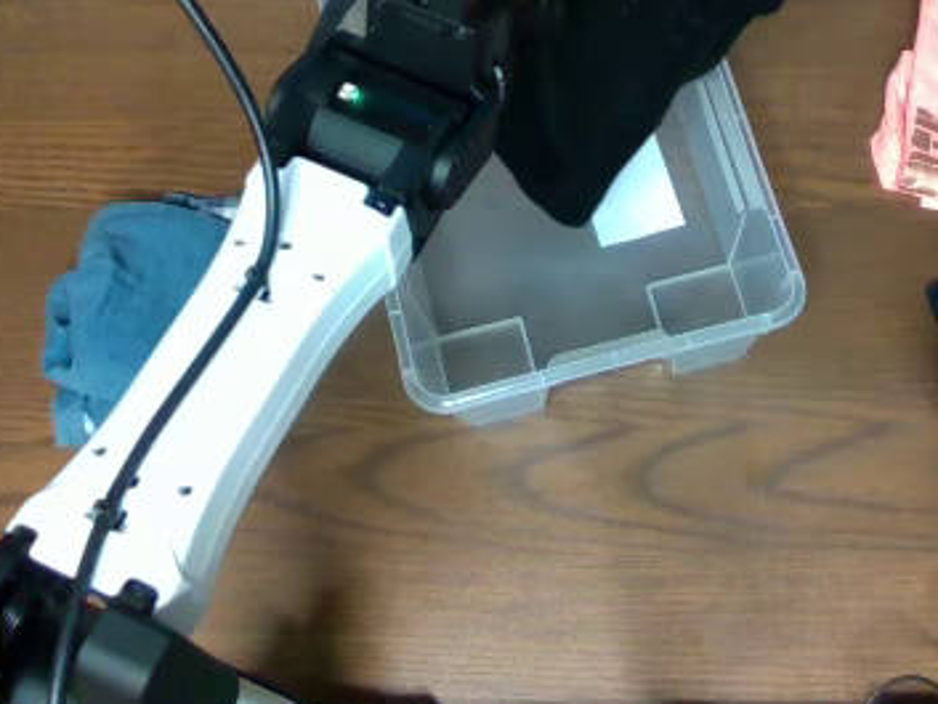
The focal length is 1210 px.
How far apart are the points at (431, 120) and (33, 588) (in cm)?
23.8
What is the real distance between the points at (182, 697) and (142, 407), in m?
0.103
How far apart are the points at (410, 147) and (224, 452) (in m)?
0.140
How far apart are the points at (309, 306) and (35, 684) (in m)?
0.170
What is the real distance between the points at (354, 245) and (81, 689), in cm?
18.2
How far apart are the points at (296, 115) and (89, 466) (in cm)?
15.8
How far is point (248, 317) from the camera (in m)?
0.452
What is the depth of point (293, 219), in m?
0.470
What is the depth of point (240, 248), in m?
0.466
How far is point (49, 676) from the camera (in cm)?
44.8
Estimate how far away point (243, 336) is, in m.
0.448
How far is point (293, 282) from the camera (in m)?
0.461
